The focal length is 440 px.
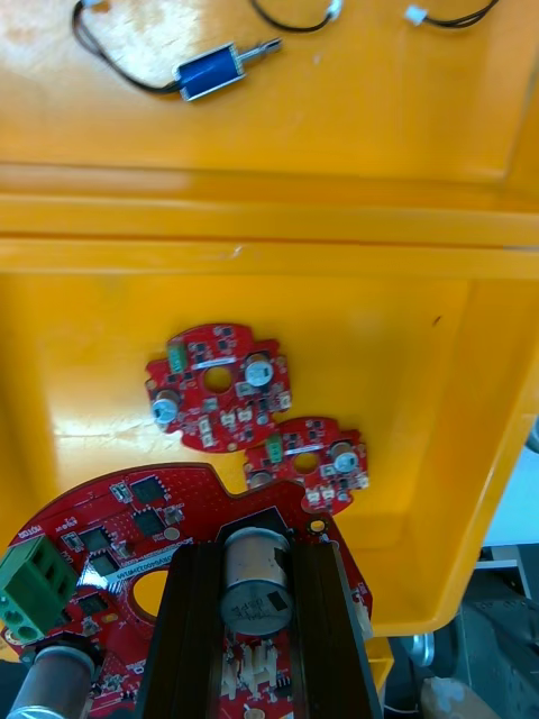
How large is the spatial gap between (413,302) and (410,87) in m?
0.121

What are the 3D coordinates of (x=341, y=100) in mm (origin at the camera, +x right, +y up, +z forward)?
(43, 127, 224)

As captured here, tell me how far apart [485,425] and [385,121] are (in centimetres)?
18.6

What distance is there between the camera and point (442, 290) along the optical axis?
27.8 cm

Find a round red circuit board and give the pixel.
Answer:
(135, 511)

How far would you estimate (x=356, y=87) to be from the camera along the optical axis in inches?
8.73

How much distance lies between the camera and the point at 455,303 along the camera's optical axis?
0.283 meters

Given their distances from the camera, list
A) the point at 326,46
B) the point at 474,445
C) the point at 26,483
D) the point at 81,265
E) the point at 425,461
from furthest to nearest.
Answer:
the point at 425,461
the point at 26,483
the point at 474,445
the point at 326,46
the point at 81,265

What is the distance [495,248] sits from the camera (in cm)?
20.0

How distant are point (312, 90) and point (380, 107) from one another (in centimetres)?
3.7

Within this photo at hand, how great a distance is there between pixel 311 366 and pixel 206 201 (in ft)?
0.475

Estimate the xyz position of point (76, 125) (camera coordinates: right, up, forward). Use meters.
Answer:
(-0.091, 0.112, 0.218)

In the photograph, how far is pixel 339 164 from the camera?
0.781 feet

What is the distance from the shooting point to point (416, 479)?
1.153ft

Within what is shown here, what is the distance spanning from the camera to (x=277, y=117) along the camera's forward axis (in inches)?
8.86

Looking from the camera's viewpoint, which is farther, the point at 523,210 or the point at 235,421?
the point at 235,421

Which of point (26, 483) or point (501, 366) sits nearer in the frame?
point (501, 366)

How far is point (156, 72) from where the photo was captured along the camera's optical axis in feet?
0.693
